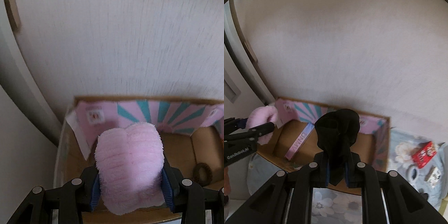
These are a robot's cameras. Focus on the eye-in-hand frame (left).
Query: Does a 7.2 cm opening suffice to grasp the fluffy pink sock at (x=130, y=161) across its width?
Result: Yes.
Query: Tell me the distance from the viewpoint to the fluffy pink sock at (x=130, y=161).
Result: 9.2 cm.
